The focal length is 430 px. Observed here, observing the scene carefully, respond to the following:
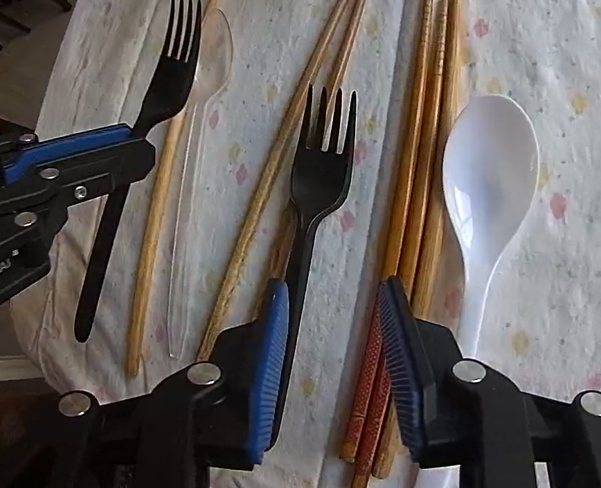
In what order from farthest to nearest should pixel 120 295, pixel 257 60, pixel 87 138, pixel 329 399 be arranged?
1. pixel 120 295
2. pixel 257 60
3. pixel 329 399
4. pixel 87 138

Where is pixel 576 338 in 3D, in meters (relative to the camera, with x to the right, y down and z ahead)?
(0.103, 0.039, 0.135)

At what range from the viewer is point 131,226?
0.787ft

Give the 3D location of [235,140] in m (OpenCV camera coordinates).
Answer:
(-0.034, -0.052, 0.210)

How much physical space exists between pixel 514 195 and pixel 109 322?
231 mm

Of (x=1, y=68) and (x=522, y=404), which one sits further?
(x=1, y=68)

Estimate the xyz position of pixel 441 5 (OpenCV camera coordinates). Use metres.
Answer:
(0.063, -0.106, 0.162)

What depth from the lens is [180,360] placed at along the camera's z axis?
21.7 centimetres

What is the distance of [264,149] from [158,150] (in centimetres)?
7.4

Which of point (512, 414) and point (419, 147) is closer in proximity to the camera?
point (512, 414)

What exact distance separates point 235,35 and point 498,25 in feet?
0.463

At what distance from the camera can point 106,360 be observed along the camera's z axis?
244 millimetres

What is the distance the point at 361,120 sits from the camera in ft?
0.590

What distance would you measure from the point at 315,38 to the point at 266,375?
0.167 m

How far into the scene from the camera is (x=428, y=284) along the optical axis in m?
0.158

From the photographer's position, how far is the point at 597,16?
0.432 ft

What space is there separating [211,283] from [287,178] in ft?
0.214

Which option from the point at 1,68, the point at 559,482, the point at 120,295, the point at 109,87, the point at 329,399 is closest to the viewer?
the point at 559,482

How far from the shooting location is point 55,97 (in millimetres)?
303

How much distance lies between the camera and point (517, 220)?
0.144 m

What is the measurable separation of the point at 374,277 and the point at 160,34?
0.208 m

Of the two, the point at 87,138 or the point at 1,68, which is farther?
the point at 1,68

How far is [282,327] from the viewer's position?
10.9 cm
